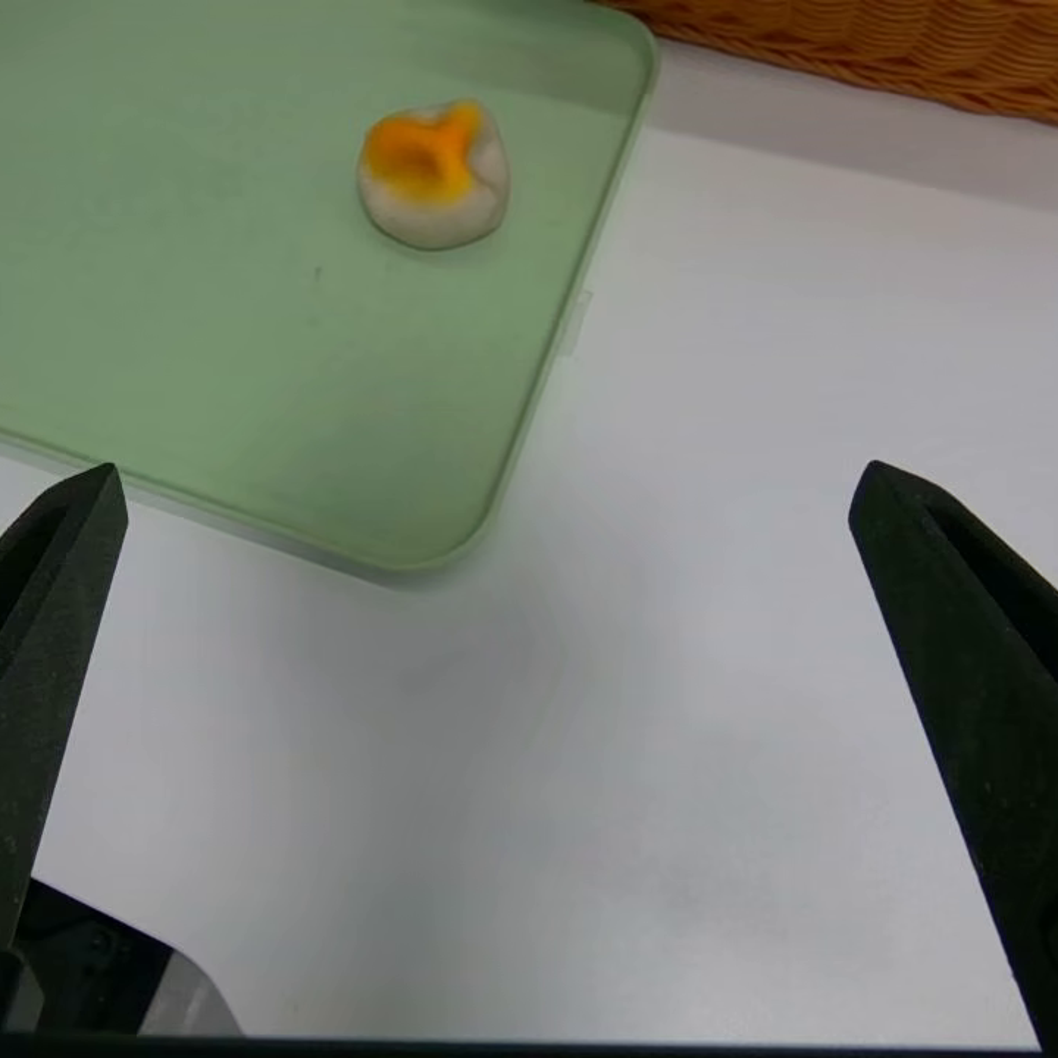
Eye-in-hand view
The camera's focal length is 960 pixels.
Q: Edge to edge, how wide is the round food at (431, 166)? Measure in cm. Leave out the unit.
A: 5.9
Q: I want to know how far the round food at (431, 166) is from the camera. Measure in cm. Leave out the unit.
A: 35.9
Q: Looking at this photo, what's the depth of the wicker basket at (1051, 60)? Measure in cm. Leave out the unit.
A: 33.8
